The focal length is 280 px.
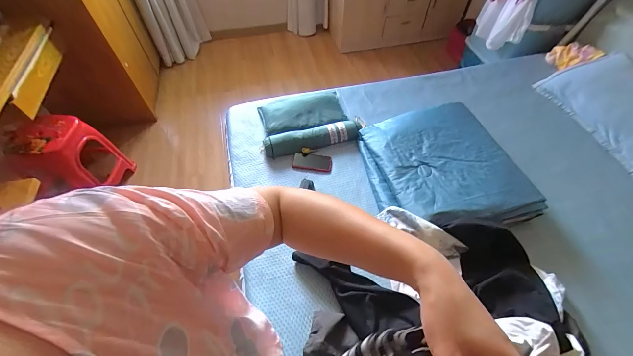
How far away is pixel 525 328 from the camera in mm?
693

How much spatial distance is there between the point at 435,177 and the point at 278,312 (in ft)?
2.383

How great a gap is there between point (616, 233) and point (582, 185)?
227 millimetres

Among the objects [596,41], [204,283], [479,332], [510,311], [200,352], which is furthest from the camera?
[596,41]

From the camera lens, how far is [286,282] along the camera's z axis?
929 mm

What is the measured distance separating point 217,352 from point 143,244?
0.415ft

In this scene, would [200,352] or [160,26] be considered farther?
[160,26]

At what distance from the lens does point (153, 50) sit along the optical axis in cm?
232.3

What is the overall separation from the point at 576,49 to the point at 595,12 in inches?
8.27

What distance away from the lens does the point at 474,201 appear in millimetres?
986

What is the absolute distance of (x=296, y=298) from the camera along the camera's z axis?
0.901m

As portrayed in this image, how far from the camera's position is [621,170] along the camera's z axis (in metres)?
1.176

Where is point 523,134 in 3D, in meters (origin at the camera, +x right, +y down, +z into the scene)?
(1.016, -0.216, 1.379)

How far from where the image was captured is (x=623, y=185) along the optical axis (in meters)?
1.170

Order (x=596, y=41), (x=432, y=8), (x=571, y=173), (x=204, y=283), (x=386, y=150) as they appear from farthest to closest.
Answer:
(x=432, y=8), (x=596, y=41), (x=571, y=173), (x=386, y=150), (x=204, y=283)

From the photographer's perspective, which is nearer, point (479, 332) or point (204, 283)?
point (479, 332)

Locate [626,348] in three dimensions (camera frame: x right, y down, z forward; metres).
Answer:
(0.877, 0.481, 0.792)

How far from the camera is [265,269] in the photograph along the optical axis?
3.110ft

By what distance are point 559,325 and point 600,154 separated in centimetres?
91.6

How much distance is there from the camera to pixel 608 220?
115.1 centimetres

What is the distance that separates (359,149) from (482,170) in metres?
0.479

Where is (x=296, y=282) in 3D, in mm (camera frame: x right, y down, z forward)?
(-67, 346, 930)

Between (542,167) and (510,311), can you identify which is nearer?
(510,311)
